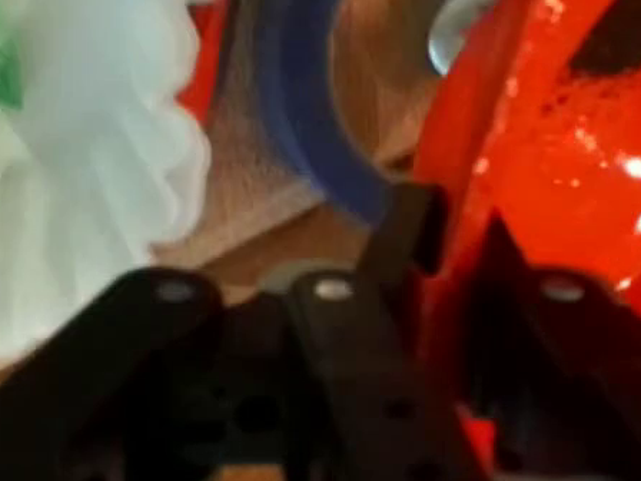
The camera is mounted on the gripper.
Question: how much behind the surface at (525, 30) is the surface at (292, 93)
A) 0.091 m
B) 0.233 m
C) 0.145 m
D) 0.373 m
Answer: C)

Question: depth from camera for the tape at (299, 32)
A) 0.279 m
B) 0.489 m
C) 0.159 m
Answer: A)

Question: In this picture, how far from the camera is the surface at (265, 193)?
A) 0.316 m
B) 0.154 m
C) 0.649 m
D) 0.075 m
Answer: A)

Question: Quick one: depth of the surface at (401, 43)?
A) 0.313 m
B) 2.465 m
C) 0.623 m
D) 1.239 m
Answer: A)

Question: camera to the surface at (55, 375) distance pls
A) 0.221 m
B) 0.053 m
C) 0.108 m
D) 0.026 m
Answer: C)

